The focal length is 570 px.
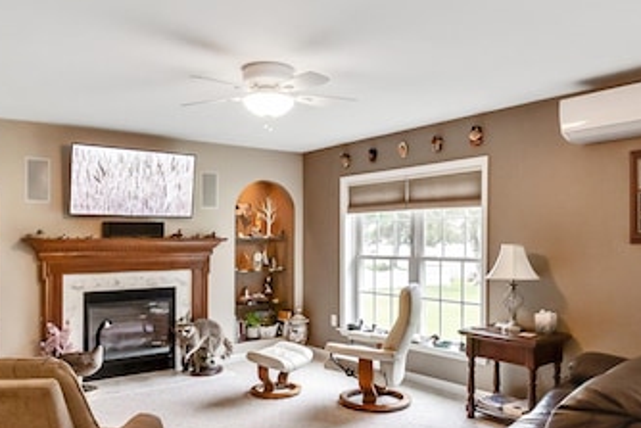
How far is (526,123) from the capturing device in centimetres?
452

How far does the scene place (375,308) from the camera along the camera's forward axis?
612 cm

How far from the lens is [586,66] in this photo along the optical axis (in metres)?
3.56

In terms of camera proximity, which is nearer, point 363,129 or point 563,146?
point 563,146

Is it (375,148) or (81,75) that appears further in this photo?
(375,148)

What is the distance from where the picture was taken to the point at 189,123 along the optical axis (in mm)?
5351

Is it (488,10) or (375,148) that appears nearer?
(488,10)

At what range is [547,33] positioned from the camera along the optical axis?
3016mm

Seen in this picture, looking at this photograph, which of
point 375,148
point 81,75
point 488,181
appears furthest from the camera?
point 375,148

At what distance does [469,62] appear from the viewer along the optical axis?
3510 millimetres

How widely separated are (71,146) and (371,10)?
12.1 ft

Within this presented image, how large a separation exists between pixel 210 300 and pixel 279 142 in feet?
6.17

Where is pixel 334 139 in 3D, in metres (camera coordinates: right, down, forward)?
(0.16, -0.77, 6.09)

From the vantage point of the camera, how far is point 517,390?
451 centimetres

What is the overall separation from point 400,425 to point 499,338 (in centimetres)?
98

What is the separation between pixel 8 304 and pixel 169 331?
152cm

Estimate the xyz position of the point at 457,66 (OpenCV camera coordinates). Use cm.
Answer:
(85, -90, 359)

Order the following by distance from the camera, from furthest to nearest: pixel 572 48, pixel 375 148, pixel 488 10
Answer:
pixel 375 148 → pixel 572 48 → pixel 488 10

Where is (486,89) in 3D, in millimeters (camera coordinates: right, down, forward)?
(1192, -882, 4133)

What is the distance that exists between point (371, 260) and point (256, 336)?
1669mm

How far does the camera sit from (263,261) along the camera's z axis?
273 inches

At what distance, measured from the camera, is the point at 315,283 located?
670 cm

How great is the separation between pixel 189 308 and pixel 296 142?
210 cm
